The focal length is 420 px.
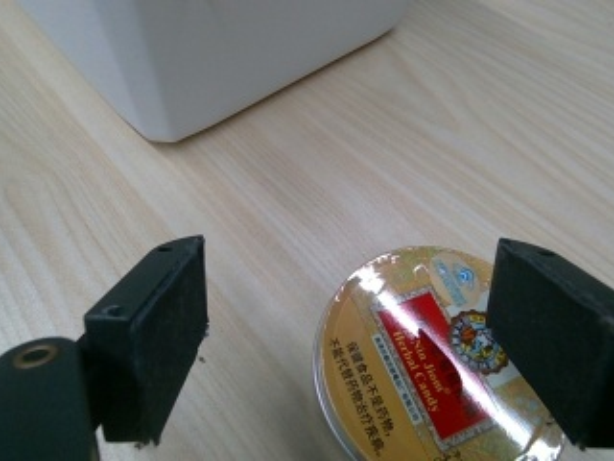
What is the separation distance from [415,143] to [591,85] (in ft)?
0.380

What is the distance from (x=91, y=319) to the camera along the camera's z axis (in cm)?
6.2

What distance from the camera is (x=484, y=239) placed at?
0.548 feet

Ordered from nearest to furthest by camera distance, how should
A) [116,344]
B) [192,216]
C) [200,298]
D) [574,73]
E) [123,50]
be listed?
[116,344]
[200,298]
[123,50]
[192,216]
[574,73]

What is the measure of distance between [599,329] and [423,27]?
220 millimetres

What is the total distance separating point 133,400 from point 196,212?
104 millimetres

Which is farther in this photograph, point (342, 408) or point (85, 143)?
point (85, 143)

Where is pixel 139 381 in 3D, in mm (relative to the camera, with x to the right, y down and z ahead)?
(-26, 23, 65)

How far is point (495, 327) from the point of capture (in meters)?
0.112

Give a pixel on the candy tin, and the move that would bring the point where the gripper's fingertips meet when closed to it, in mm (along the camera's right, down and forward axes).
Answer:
[423, 358], offset (23, 29, 2)

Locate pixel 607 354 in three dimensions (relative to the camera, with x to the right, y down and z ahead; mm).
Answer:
(47, 19, 64)

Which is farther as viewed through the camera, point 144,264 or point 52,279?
point 52,279

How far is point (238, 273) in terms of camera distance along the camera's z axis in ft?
0.494

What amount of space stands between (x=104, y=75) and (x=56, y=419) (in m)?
0.150

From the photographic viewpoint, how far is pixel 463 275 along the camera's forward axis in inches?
5.11

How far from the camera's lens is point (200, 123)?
174mm

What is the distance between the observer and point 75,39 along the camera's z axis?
16.6cm

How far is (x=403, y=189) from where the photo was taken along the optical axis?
0.177m
